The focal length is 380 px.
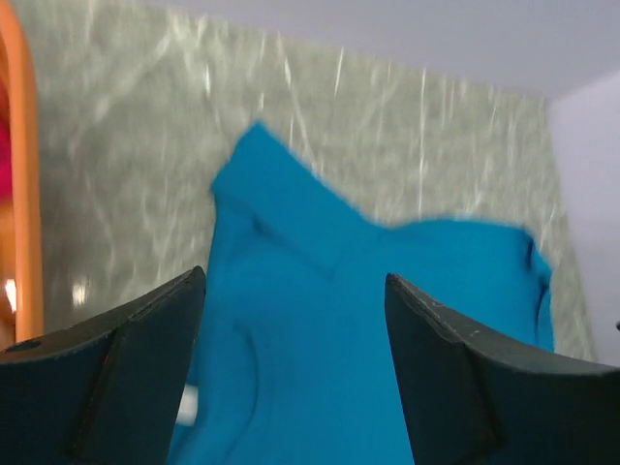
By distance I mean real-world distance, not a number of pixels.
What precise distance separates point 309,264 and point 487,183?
360mm

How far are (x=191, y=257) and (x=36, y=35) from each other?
0.23 metres

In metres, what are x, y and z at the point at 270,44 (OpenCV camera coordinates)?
(-0.044, -0.222, 0.438)

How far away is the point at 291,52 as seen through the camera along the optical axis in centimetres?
45.0

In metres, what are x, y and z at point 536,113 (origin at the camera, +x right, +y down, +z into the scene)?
(0.430, -0.229, 0.709)

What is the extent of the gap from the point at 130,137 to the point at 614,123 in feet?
2.55

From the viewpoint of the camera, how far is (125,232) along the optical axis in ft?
1.07

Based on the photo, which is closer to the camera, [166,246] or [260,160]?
[166,246]

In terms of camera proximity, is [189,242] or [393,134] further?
[393,134]

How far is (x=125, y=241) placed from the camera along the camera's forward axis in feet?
1.07

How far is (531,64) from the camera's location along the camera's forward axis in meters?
0.60

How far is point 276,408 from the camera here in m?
0.36

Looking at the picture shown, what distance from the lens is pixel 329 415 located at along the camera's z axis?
0.39 m

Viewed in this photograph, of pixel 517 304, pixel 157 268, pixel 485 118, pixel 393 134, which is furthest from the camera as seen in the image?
pixel 485 118

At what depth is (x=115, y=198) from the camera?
12.92 inches

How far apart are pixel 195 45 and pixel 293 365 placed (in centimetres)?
34.2

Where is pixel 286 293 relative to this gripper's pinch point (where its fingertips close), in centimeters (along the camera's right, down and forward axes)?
(-1.7, 4.1, 23.4)

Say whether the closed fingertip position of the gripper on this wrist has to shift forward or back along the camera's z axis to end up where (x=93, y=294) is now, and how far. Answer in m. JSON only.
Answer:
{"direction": "forward", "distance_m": 0.158}

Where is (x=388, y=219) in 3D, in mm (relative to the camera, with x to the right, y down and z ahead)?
(101, -20, 479)

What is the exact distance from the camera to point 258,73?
16.60 inches

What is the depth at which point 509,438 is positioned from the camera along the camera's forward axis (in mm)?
61

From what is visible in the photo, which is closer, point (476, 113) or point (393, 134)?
point (393, 134)

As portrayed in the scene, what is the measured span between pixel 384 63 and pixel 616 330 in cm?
61.0

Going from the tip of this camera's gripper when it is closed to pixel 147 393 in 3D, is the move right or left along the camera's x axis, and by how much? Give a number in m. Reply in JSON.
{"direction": "left", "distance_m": 0.036}

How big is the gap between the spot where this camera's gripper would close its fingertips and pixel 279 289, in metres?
0.23

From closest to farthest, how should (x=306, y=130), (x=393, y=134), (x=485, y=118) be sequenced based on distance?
(x=306, y=130)
(x=393, y=134)
(x=485, y=118)

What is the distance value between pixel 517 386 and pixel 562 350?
704 millimetres
